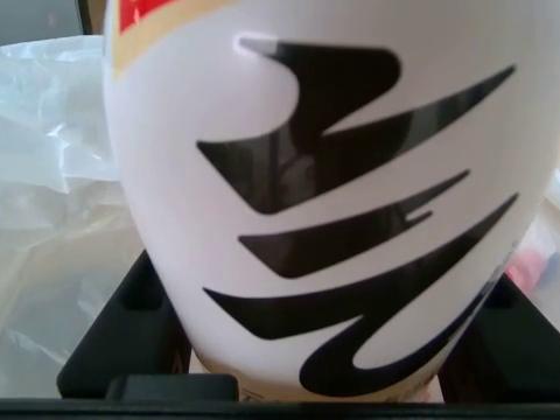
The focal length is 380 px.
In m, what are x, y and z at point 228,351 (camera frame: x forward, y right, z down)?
(0.071, -0.010, 0.027)

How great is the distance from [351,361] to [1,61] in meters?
0.096

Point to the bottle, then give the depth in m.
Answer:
(349, 200), 0.050 m

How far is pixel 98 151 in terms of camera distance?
0.322ft

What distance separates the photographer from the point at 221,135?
0.048 meters

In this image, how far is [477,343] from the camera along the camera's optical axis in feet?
0.240

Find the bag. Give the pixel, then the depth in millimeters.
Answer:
(11, 233), 113 millimeters

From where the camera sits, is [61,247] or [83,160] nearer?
[83,160]

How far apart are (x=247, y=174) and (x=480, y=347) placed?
0.057 metres

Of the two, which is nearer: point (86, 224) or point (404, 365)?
point (404, 365)

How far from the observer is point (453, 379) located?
8.2cm

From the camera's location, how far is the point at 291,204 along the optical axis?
0.166ft

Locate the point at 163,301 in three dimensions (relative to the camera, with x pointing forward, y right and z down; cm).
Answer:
(8.3, -2.5, 2.0)

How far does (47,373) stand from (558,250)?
0.184 meters

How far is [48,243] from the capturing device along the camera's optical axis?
127 mm

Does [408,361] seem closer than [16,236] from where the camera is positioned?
Yes

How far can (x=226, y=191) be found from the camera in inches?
2.03

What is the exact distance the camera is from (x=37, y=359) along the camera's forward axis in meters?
0.136
